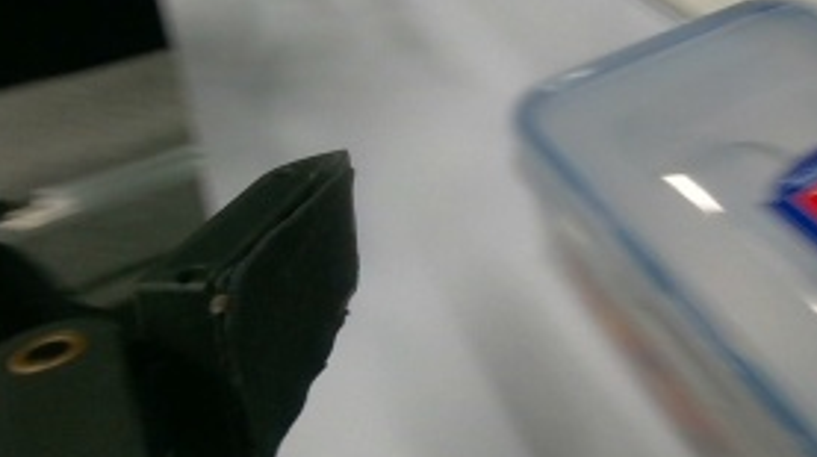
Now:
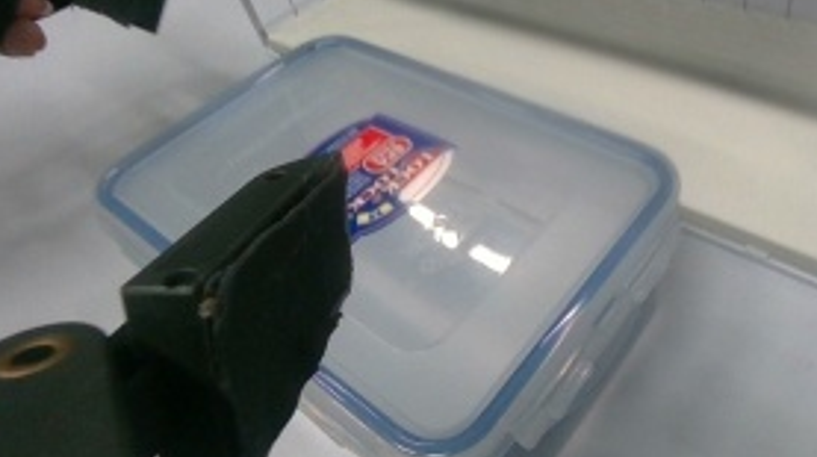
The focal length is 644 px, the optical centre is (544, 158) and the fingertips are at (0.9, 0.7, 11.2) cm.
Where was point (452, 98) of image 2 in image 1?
out of view
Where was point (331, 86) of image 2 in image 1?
[810, 66]
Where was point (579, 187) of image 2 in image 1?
out of view
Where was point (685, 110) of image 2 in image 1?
out of view
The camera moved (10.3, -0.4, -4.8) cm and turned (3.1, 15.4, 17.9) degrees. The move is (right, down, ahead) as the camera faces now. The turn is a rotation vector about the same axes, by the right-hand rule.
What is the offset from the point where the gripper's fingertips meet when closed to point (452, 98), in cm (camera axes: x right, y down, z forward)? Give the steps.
In image 1: out of view, so can't triangulate
Depth by eye ~ 24.8 cm
Right of the camera = (x - centre x) * depth / focal length = (452 - 544) * 24.8 / 644 = -3.5 cm
Down from the camera = (y - centre y) * depth / focal length = (98 - 158) * 24.8 / 644 = -2.3 cm
Offset = (right, down, depth) - fingertips = (-3.5, -2.3, 24.8) - (0.9, 0.7, 11.2) = (-4.4, -3.0, 13.6) cm
Would the fingertips close on that exact spot? no
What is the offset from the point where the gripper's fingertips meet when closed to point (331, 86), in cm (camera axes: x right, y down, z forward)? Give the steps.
In image 1: (810, 66)
Lens distortion: small
Without the rotation = (810, 66) rotated by (-3.1, -15.4, -17.9) degrees = (593, 60)
Parallax in x = 593 - 331 = 262 px
Pixels from centre = 593 - 544 = 49 px
Depth = (focal length * move right - pixels from centre * move ahead) / parallax = (644 * 10.3 - 49 * (-4.8)) / 262 = (6633.2 - (-235.2)) / 262 = 6868.4 / 262 = 26.2 cm
Right of the camera = (x - centre x) * depth / focal length = (331 - 544) * 26.2 / 644 = -8.7 cm
Down from the camera = (y - centre y) * depth / focal length = (86 - 158) * 26.2 / 644 = -2.9 cm
Offset = (right, down, depth) - fingertips = (-8.7, -2.9, 26.2) - (0.9, 0.7, 11.2) = (-9.6, -3.6, 15.0) cm
Would the fingertips close on that exact spot? no
